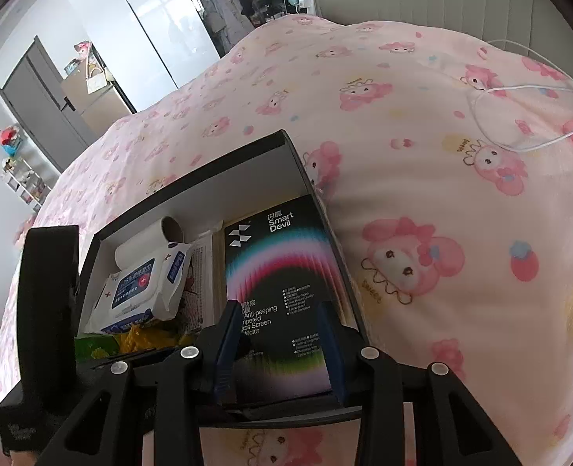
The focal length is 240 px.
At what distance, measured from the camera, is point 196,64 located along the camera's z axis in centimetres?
135.7

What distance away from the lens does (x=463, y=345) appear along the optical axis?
0.112m

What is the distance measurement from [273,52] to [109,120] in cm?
170.2

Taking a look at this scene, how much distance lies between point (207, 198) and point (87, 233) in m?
0.437

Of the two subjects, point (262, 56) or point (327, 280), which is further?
point (262, 56)

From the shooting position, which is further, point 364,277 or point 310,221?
point 310,221

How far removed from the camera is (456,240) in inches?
5.91

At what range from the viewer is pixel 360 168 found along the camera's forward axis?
0.241 meters

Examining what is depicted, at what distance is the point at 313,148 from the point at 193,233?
18.7cm

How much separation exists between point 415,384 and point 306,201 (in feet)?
0.661

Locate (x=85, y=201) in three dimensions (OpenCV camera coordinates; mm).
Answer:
(-643, -111, 575)

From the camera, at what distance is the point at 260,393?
0.477 ft

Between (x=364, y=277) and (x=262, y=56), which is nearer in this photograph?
(x=364, y=277)

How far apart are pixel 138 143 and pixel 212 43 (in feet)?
4.020

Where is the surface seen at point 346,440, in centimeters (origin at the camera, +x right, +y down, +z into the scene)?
(5.1, 16.6, 13.7)

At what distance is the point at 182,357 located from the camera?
2.75 inches

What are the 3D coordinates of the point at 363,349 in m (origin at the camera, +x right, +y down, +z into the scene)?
(0.028, 0.041, 0.076)

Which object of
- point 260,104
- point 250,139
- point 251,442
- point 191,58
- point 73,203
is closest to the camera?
point 251,442

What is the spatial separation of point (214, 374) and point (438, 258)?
0.536ft

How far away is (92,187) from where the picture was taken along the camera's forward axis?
606 mm

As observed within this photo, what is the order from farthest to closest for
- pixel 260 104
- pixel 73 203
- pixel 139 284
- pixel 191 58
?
pixel 191 58 → pixel 73 203 → pixel 260 104 → pixel 139 284

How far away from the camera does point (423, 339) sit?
0.428 ft

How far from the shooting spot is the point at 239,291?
0.678 ft
